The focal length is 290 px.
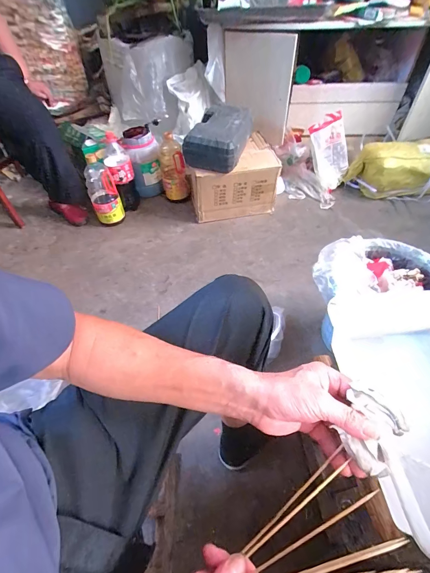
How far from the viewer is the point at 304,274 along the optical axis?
1.007 meters

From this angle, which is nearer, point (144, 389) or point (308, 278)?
point (144, 389)

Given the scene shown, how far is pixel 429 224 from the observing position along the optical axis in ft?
3.671

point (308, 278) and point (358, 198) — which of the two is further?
point (358, 198)

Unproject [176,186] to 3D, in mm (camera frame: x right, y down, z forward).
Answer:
(-165, -425, 1232)

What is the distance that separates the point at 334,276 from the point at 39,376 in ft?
1.952

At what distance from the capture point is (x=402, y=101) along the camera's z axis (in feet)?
4.016

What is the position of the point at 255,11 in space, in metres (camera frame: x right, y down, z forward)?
(0.143, -0.964, 1.016)

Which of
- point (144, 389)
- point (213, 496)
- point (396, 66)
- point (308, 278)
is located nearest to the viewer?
point (144, 389)

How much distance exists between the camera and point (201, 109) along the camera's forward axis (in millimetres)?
1333

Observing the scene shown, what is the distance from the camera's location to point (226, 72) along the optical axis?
117.5 centimetres

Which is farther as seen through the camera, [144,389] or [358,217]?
[358,217]

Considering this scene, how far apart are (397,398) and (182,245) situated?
0.833m

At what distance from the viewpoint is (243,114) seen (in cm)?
102.4

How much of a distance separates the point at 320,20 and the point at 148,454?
1399mm

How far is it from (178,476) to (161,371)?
1.583 ft

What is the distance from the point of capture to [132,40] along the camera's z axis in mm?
1222

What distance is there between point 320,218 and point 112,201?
0.836 m

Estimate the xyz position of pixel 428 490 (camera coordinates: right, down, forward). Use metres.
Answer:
(0.319, 0.305, 0.433)

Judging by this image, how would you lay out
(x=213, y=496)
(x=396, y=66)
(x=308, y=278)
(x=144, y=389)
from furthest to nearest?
(x=396, y=66)
(x=308, y=278)
(x=213, y=496)
(x=144, y=389)

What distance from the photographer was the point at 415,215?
1154 mm

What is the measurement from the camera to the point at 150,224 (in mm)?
1186

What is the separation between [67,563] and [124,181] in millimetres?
1156
